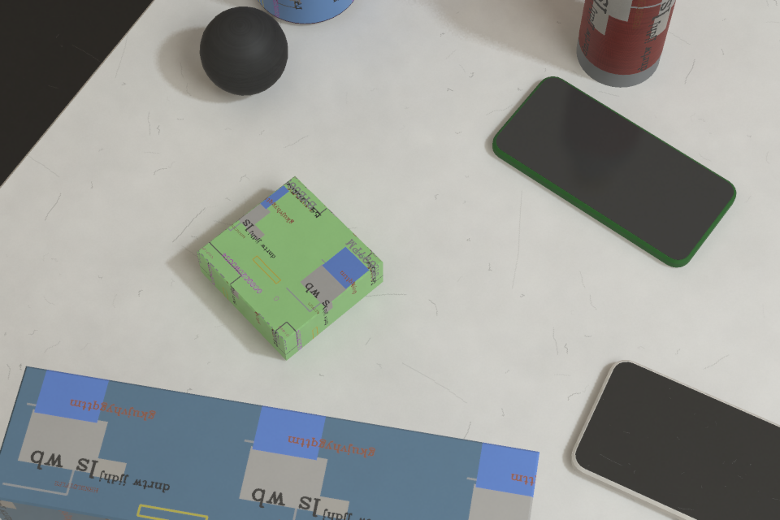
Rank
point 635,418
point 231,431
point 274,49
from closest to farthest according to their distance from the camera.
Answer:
point 231,431 → point 635,418 → point 274,49

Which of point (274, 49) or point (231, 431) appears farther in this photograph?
point (274, 49)

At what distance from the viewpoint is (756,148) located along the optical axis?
1.01m

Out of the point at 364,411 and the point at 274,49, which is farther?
the point at 274,49

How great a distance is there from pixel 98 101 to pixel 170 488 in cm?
49.7

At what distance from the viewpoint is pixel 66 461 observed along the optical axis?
0.58 m

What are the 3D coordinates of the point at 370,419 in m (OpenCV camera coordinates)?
(-0.011, 0.094, 0.926)

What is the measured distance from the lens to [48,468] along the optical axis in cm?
58.3

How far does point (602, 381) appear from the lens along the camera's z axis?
3.074ft

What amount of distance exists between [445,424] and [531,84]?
0.24m

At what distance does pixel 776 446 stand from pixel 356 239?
0.902 ft

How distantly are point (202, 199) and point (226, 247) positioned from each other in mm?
60

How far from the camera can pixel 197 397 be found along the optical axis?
23.47 inches

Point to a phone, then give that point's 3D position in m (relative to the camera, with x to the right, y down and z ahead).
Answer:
[614,171], at (0.142, -0.056, 0.993)

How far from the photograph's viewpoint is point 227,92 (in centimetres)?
101.4

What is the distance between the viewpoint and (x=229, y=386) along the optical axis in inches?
36.84

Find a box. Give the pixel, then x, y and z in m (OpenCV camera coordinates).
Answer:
(291, 267), at (-0.059, 0.005, 0.940)

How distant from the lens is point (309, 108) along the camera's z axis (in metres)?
1.02

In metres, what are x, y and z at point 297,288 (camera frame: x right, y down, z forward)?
(-0.055, 0.017, 0.933)
